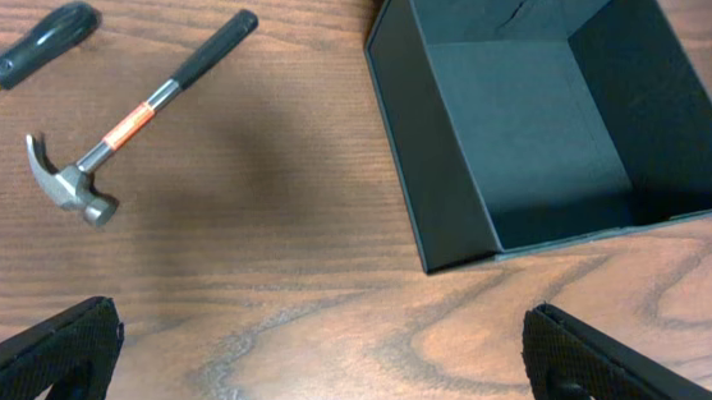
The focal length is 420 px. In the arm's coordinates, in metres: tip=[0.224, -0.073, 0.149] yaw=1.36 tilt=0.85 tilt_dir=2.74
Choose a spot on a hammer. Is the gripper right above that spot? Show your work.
Hammer: at (67, 184)
Where the gripper would land: (264, 334)
Offset right in the image ≈ -0.118 m
Offset up in the image ≈ 0.079 m
Image right, in the arm's axes = (cos(yaw), sin(yaw)) = (cos(1.36), sin(1.36)) = (0.209, 0.978)
Image up, in the arm's axes = (-sin(yaw), cos(yaw)) = (-0.978, 0.209)
Move = offset right * image right + offset up * image up = -0.118 * (0.209, 0.978) + 0.079 * (-0.978, 0.209) = (-0.102, -0.099) m
Target = tip + move = (0.224, -0.073) + (-0.102, -0.099) = (0.122, -0.172) m
Length of the move = sqrt((-0.102)^2 + (-0.099)^2) = 0.142 m
Lined up (within 0.02 m)? 0.142 >= 0.02, so no
